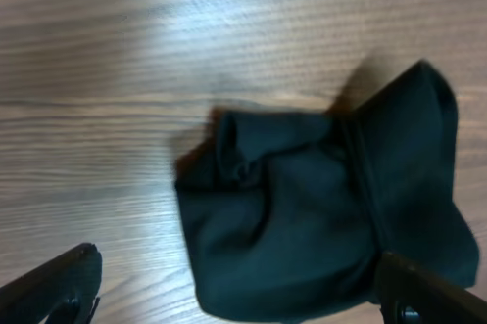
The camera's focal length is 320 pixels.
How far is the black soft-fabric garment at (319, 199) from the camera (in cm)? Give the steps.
Physical span ≈ 20.8 cm
Edges: (183, 227), (453, 172)
Span in the image = sqrt((453 - 183)^2 + (227 - 172)^2) = 276 px
Depth = focal length * physical span / span in the image = 320 * 20.8 / 276 = 24.1 cm
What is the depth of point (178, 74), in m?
0.232
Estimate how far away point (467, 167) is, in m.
0.346
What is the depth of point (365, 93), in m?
0.278
